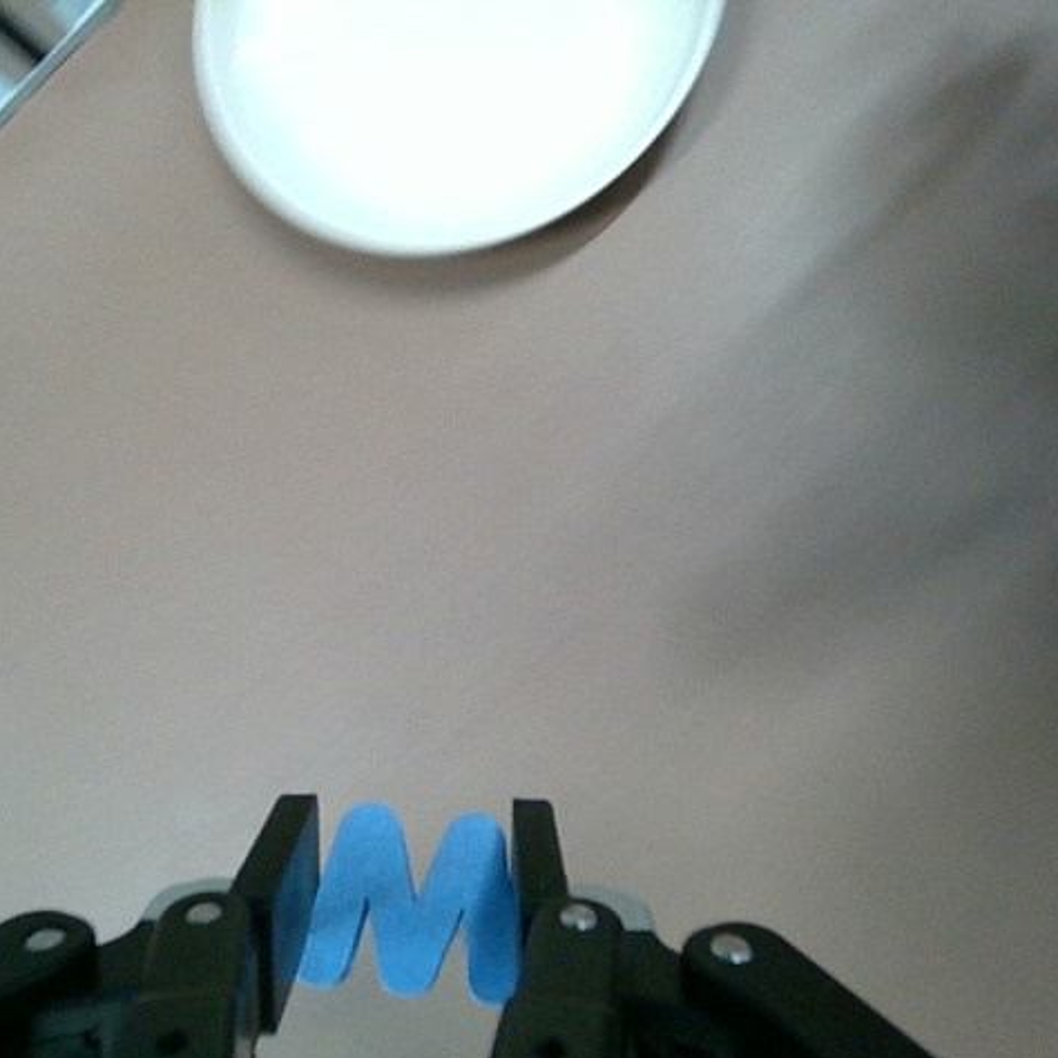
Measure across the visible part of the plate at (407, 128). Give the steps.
Real size ≈ 17.3 cm
Edges: (210, 128), (664, 128)
Apparent size = 664 − 210 = 454 px
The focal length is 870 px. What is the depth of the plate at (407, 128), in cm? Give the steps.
Depth = focal length × real size / apparent size = 870 × 17.3 / 454 = 33.2 cm
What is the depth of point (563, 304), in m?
0.325
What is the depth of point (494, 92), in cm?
33.2
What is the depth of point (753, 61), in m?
0.315
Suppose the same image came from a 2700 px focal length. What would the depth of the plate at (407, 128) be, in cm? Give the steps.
Depth = focal length × real size / apparent size = 2700 × 17.3 / 454 = 102.9 cm
